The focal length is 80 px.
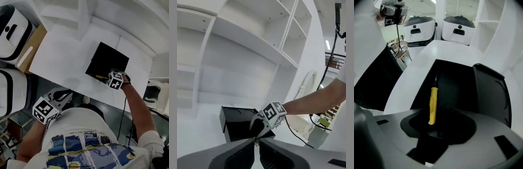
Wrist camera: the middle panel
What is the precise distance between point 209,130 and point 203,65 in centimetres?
41.3

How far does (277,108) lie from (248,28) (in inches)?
24.47

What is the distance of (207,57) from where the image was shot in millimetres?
462

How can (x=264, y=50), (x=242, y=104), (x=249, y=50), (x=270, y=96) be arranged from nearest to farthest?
(x=264, y=50) → (x=249, y=50) → (x=242, y=104) → (x=270, y=96)

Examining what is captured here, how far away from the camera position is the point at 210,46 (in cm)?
45.5

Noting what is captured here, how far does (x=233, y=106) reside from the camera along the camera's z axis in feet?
2.002

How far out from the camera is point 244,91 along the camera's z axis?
685 millimetres

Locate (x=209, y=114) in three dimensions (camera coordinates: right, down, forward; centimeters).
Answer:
(-31.3, 16.9, 39.3)

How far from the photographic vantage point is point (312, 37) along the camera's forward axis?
103.4 centimetres

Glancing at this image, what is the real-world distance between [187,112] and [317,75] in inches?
82.37

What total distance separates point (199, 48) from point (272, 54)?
1.592 ft

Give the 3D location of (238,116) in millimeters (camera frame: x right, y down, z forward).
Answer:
(-123, 166, 379)

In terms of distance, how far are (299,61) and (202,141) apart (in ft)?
2.724

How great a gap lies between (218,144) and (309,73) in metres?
1.487

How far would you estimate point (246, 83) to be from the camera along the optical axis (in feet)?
2.231

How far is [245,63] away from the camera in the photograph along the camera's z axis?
629 mm

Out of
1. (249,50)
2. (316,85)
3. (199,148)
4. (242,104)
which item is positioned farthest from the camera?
(316,85)

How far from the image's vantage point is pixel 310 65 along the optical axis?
4.031 ft

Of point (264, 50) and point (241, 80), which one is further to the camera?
point (241, 80)

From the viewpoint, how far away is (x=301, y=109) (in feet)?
1.002

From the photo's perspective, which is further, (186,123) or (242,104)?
(242,104)

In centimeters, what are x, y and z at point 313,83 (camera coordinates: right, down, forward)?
(104.6, -4.9, 144.2)

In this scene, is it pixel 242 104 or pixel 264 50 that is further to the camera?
pixel 242 104
